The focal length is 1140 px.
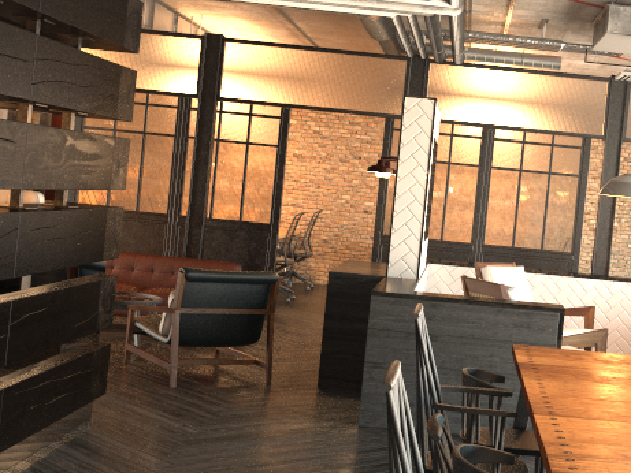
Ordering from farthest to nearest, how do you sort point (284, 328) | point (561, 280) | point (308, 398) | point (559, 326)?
1. point (284, 328)
2. point (561, 280)
3. point (308, 398)
4. point (559, 326)

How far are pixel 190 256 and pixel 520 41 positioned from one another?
3.78 metres

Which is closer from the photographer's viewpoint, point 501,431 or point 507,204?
point 501,431

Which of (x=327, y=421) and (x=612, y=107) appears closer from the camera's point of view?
(x=327, y=421)

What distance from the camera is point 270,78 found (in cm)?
1121

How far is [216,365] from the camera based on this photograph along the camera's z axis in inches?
347

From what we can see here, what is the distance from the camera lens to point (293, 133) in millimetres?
15996

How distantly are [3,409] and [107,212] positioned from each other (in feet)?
4.76

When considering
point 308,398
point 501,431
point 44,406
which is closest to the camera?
point 501,431

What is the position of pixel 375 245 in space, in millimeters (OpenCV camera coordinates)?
(670, 93, 12169)

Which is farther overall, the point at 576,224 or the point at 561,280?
the point at 576,224

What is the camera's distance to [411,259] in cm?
807

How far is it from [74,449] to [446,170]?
22.3 feet

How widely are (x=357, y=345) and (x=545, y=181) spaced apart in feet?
14.9

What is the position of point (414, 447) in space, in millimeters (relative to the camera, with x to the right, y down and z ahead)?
(260, 539, 2918)

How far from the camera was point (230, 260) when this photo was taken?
40.7 feet

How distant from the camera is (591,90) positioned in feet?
35.4

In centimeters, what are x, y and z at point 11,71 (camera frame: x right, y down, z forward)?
(-122, -68, 498)

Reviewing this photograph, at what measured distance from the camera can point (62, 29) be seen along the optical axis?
5.83m

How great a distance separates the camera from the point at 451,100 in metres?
11.0

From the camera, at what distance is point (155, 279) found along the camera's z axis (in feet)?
35.0

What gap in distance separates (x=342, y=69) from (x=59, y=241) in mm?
5783

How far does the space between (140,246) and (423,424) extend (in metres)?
8.68
